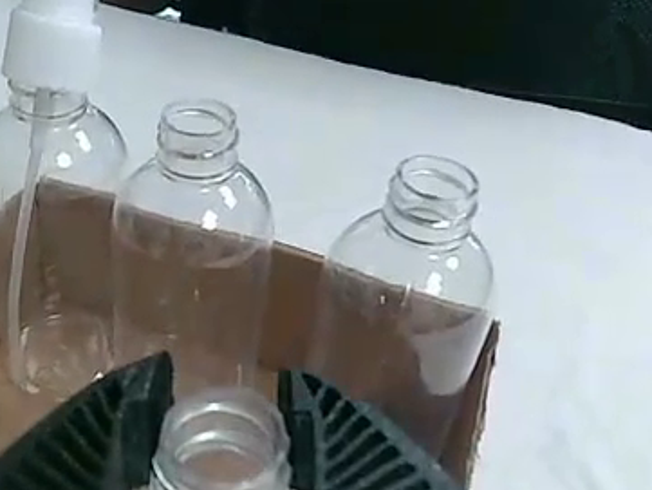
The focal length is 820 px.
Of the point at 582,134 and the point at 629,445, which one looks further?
the point at 582,134

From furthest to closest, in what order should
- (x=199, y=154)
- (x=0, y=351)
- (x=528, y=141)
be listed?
1. (x=528, y=141)
2. (x=0, y=351)
3. (x=199, y=154)

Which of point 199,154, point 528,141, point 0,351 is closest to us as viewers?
point 199,154

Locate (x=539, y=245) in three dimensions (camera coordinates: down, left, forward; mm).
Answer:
(0, -87, 353)

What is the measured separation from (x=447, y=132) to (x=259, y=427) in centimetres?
29.8

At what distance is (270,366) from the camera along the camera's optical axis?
28.1 centimetres

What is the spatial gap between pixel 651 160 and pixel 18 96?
0.314 metres

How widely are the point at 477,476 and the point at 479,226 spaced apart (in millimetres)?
123

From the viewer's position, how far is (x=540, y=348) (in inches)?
12.16

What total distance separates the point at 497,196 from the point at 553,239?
3.3cm

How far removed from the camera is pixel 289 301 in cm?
26.4

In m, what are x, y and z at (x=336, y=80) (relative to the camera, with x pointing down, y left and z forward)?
(-0.087, -0.006, 0.440)

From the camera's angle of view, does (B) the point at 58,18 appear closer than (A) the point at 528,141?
Yes

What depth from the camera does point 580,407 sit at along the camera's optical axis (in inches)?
11.38

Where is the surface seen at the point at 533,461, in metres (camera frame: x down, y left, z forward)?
(0.069, -0.065, 0.271)

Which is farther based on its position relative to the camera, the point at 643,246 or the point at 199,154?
the point at 643,246

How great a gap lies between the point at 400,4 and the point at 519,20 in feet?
0.256

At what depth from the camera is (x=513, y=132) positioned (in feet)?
1.370

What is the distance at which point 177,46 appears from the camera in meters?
0.451

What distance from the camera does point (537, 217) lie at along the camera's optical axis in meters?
0.366

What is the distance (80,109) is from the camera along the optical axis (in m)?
0.203

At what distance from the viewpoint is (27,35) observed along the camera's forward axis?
0.188 m

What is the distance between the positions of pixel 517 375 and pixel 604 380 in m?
0.029
